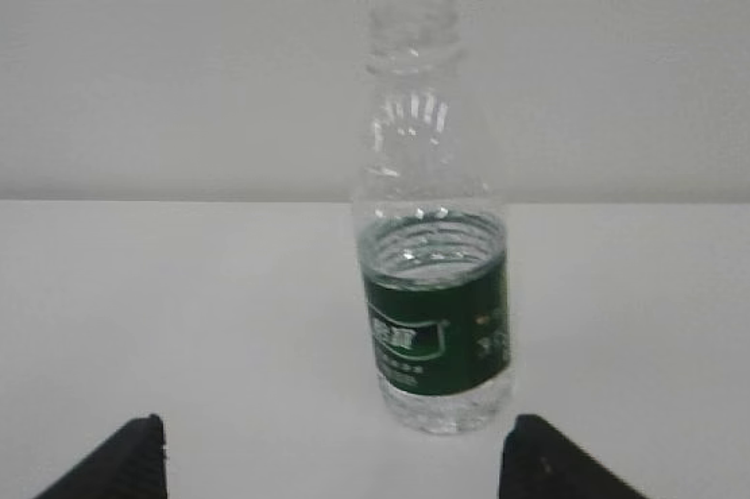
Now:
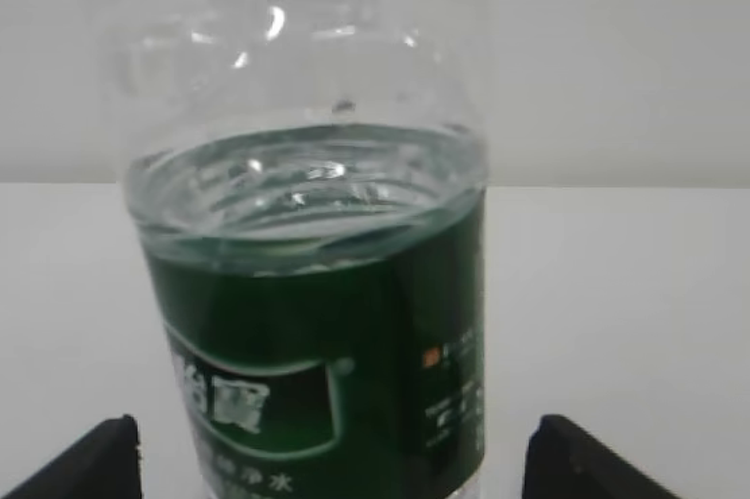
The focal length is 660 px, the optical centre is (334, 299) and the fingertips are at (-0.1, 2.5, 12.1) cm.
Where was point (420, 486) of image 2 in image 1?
[476, 374]
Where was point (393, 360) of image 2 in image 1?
[464, 321]
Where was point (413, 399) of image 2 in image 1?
[472, 337]
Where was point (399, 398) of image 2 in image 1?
[467, 336]
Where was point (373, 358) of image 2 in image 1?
[456, 320]
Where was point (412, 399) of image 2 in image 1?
[472, 337]
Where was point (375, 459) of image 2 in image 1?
[456, 360]
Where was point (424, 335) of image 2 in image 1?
[477, 310]
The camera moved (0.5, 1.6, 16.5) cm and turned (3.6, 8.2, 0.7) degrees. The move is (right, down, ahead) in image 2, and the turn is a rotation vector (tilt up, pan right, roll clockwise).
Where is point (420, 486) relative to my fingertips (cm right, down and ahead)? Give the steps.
Same point in image 1: (476, 374)
Lens distortion: small
With the camera's turn undone = (476, 374) rotated by (-3.6, -8.2, -0.7) degrees = (381, 413)
Disparity in y = 413 - 486 = -73 px
Pixels from centre = 413 - 299 = 114 px
Depth = (focal length * move down - pixels from centre * move ahead) / disparity = (660 * 1.6 - 114 * 16.5) / (-73) = (1056 - 1881) / (-73) = -825 / (-73) = 11.3 cm
Right of the camera = (x - centre x) * depth / focal length = (420 - 334) * 11.3 / 660 = 1.5 cm
Down from the camera = (y - centre y) * depth / focal length = (486 - 299) * 11.3 / 660 = 3.2 cm
From the fingertips = (right, down, depth) - fingertips = (1.5, 3.2, 11.3) - (-0.1, 2.5, 12.1) = (1.6, 0.7, -0.8) cm
Would the fingertips close on that exact spot? yes
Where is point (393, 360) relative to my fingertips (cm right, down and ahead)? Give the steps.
Same point in image 1: (464, 321)
Lens distortion: small
With the camera's turn undone = (464, 321) rotated by (-3.6, -8.2, -0.7) degrees = (369, 361)
Disparity in x = 369 - 393 = -24 px
Pixels from centre = 369 - 334 = 35 px
Depth = (focal length * move right - pixels from centre * move ahead) / disparity = (660 * 0.5 - 35 * 16.5) / (-24) = (330 - 577.5) / (-24) = -247.5 / (-24) = 10.3 cm
Right of the camera = (x - centre x) * depth / focal length = (393 - 334) * 10.3 / 660 = 0.9 cm
Down from the camera = (y - centre y) * depth / focal length = (360 - 299) * 10.3 / 660 = 1.0 cm
From the fingertips = (right, down, depth) - fingertips = (0.9, 1.0, 10.3) - (-0.1, 2.5, 12.1) = (1.0, -1.5, -1.8) cm
Would the fingertips close on that exact spot? no
